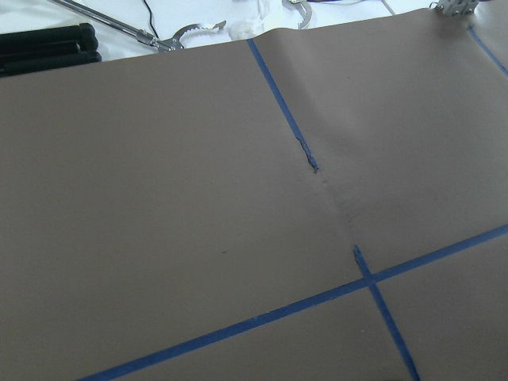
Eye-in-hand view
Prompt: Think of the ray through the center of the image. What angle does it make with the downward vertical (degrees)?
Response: ~29 deg

